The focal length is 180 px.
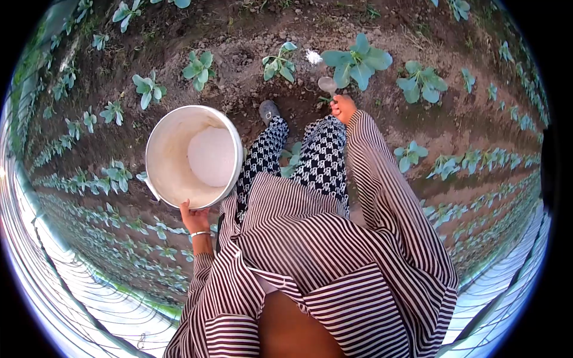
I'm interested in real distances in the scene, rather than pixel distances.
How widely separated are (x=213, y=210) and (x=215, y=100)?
0.67 meters

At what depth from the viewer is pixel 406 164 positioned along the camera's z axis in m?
1.07

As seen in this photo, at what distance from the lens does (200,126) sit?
0.65 metres

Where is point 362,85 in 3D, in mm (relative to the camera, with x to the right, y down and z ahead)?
(435, -428, 780)

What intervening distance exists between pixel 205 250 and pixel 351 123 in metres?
0.52

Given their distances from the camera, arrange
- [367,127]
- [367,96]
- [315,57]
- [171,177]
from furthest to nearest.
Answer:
1. [367,96]
2. [315,57]
3. [171,177]
4. [367,127]

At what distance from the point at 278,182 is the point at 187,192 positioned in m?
0.37

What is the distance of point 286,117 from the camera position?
1111 millimetres

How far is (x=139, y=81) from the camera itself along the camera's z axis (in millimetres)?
771

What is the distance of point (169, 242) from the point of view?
179.3cm

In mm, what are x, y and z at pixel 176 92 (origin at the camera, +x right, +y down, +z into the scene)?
(-614, -481, 937)

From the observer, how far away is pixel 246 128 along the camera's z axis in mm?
1157

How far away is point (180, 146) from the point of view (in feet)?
2.09

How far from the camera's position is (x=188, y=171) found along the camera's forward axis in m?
0.73

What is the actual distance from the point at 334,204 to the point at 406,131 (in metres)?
1.04

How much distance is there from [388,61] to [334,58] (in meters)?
0.27

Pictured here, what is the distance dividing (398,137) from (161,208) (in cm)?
213.6

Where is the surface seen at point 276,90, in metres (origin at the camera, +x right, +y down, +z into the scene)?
(-0.001, -0.463, 0.989)

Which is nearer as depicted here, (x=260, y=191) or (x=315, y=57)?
(x=260, y=191)

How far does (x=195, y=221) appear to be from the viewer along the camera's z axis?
465mm

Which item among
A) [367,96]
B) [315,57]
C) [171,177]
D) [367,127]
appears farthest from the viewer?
[367,96]

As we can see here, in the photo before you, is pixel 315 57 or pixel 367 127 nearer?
pixel 367 127
